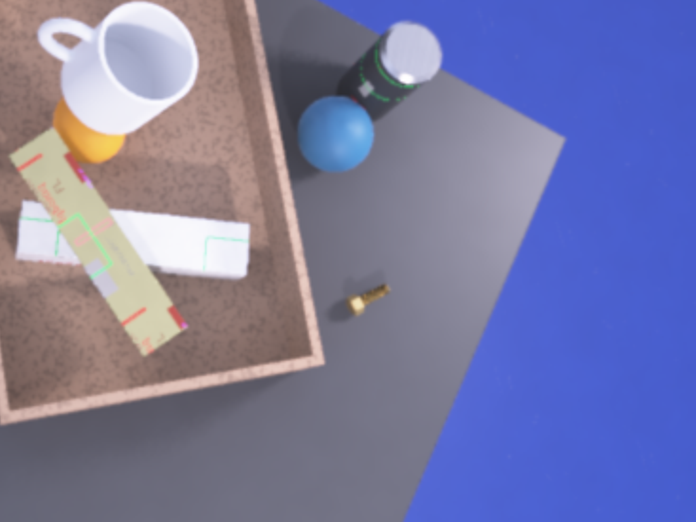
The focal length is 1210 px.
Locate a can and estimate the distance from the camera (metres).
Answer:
[391, 69], 0.985 metres

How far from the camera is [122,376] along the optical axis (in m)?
1.013

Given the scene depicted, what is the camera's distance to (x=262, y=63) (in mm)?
1014

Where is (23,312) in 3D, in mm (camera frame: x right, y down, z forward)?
(-270, 43, 997)

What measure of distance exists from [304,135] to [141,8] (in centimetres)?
19.1

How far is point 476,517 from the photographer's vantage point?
5.906ft

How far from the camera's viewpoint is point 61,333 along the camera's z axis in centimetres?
100.4

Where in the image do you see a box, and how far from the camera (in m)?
(97, 242), 0.947 m

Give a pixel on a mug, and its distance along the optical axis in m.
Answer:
(133, 57), 0.999 m

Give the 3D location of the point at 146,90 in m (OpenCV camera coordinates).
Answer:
(-0.168, -0.142, 1.000)

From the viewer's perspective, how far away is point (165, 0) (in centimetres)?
107.3

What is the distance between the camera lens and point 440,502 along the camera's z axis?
178.8cm

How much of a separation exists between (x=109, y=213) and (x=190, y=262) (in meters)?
0.089

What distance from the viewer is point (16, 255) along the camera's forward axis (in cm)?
99.2

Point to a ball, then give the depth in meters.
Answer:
(334,133), 1.035 meters

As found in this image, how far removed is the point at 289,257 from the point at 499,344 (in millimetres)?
891

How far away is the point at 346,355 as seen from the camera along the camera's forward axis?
1076 mm
